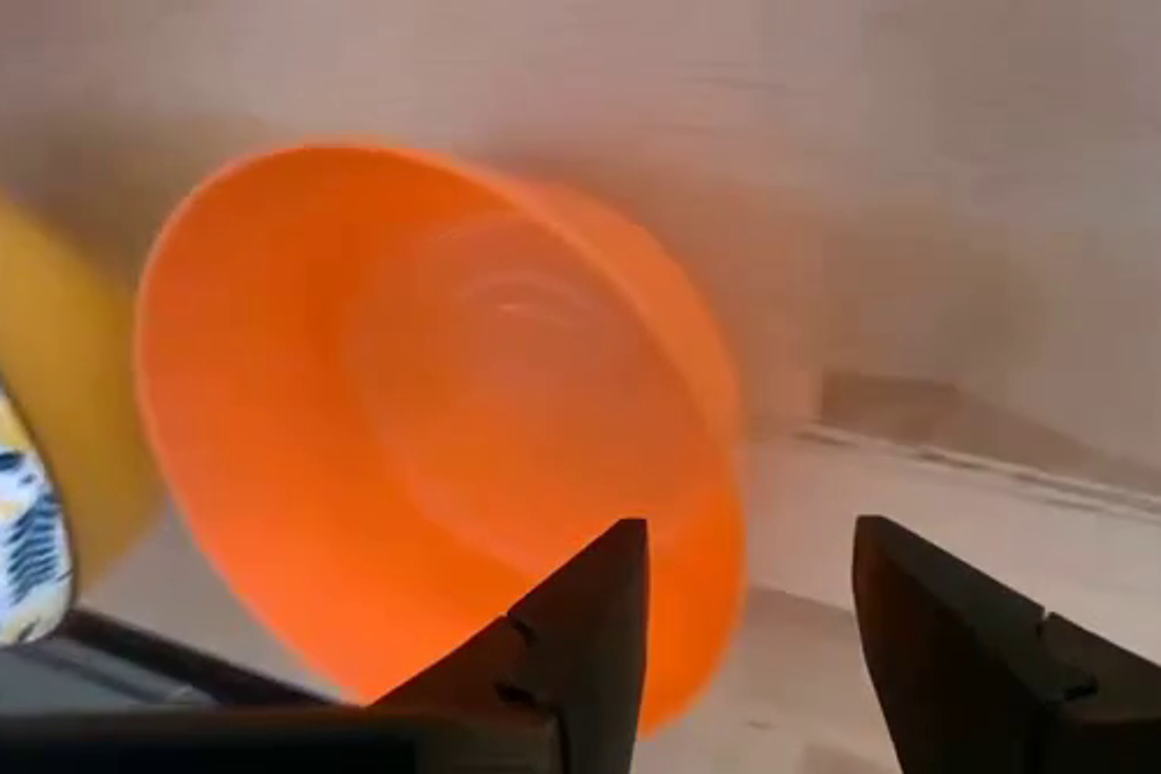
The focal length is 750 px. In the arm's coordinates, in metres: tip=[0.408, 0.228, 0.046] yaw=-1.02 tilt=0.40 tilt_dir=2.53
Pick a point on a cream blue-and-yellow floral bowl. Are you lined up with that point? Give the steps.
Cream blue-and-yellow floral bowl: at (3, 557)
Going straight down, the gripper lands at: (832, 407)
Offset right in the picture ≈ -0.210 m
Offset up in the picture ≈ -0.062 m
Picture right, in the arm's axes = (cos(yaw), sin(yaw)) = (cos(-1.02), sin(-1.02)) = (0.523, -0.852)
Picture up, in the arm's axes = (-sin(yaw), cos(yaw)) = (0.852, 0.523)
Move = offset right · picture right + offset up · picture up = -0.210 · (0.523, -0.852) + (-0.062) · (0.852, 0.523) = (-0.163, 0.146) m
Goal = tip + move = (0.408, 0.228) + (-0.163, 0.146) = (0.245, 0.374) m
Distance to move = √((-0.163)² + 0.146²) = 0.219 m
Lined up (within 0.02 m)? 0.219 ≥ 0.02, so no
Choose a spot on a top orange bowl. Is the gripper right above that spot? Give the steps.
Top orange bowl: at (439, 381)
Going straight down, the gripper lands at: (832, 407)
Offset right in the picture ≈ -0.086 m
Offset up in the picture ≈ -0.006 m (as if seen from straight overhead; perspective puts the point's pixel above the landing spot)
Picture right, in the arm's axes = (cos(yaw), sin(yaw)) = (cos(-1.02), sin(-1.02)) = (0.523, -0.852)
Picture up, in the arm's axes = (-sin(yaw), cos(yaw)) = (0.852, 0.523)
Move = offset right · picture right + offset up · picture up = -0.086 · (0.523, -0.852) + (-0.006) · (0.852, 0.523) = (-0.050, 0.070) m
Goal = tip + move = (0.408, 0.228) + (-0.050, 0.070) = (0.358, 0.298) m
Distance to move = √((-0.050)² + 0.070²) = 0.086 m
Lined up (within 0.02 m)? 0.086 ≥ 0.02, so no
